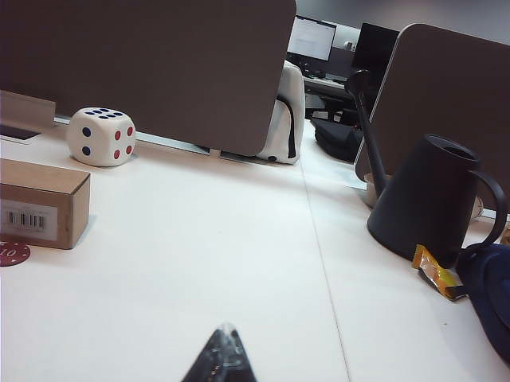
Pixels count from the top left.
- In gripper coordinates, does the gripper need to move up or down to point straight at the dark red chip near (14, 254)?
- Down.
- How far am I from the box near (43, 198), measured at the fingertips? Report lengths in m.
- 0.346 metres.
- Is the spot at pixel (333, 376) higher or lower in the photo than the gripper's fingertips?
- Lower.
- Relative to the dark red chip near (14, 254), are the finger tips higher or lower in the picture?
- Lower.
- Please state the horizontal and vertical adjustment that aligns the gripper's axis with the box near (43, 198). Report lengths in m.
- Left by 0.215 metres, down by 0.119 metres.
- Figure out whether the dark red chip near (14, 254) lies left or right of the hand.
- Left.
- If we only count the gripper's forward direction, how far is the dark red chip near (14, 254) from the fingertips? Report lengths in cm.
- 21.0 centimetres.
